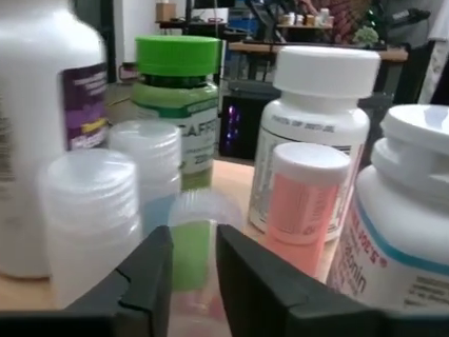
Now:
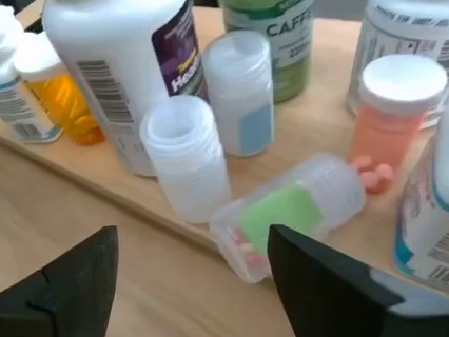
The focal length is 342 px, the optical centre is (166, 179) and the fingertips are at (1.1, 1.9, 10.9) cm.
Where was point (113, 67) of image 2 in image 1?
[5, 96]
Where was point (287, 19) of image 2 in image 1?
[194, 123]
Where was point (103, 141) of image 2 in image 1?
out of view
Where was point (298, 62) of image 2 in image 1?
[202, 172]
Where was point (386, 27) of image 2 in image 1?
[282, 133]
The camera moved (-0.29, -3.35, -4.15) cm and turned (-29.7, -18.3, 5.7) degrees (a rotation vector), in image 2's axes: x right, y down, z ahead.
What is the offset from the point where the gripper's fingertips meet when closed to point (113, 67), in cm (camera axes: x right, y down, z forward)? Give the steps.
Match in image 1: (5, 96)
Lens distortion: small
Without the rotation = (5, 96) rotated by (29.7, 18.3, -5.7) degrees = (81, -102)
Shift in y = -102 − 67 = -169 px
Pixels from centre = -102 − 179 = -281 px
Depth = (focal length × move down − pixels from centre × move ahead) / shift = (342 × (-3.35) − (-281) × (-4.15)) / (-169) = (-1145.7 − 1166.15) / (-169) = -2311.85 / (-169) = 13.7 cm
Right of the camera = (x − centre x) × depth / focal length = (113 − 166) × 13.7 / 342 = -2.1 cm
Down from the camera = (y − centre y) × depth / focal length = (67 − 179) × 13.7 / 342 = -4.5 cm
Offset = (right, down, depth) − fingertips = (-2.1, -4.5, 13.7) − (1.1, 1.9, 10.9) = (-3.2, -6.4, 2.8) cm
Would closing now pinch that exact spot? no
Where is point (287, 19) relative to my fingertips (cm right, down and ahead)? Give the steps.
Match in image 1: (194, 123)
Lens distortion: small
Without the rotation = (194, 123) rotated by (29.7, 18.3, -5.7) degrees = (320, -128)
Shift in y = -128 − 19 = -147 px
Pixels from centre = -128 − 179 = -307 px
Depth = (focal length × move down − pixels from centre × move ahead) / shift = (342 × (-3.35) − (-307) × (-4.15)) / (-147) = (-1145.7 − 1274.05) / (-147) = -2419.75 / (-147) = 16.5 cm
Right of the camera = (x − centre x) × depth / focal length = (287 − 166) × 16.5 / 342 = 5.8 cm
Down from the camera = (y − centre y) × depth / focal length = (19 − 179) × 16.5 / 342 = -7.7 cm
Offset = (right, down, depth) − fingertips = (5.8, -7.7, 16.5) − (1.1, 1.9, 10.9) = (4.7, -9.6, 5.6) cm
Would closing now pinch that exact spot? no
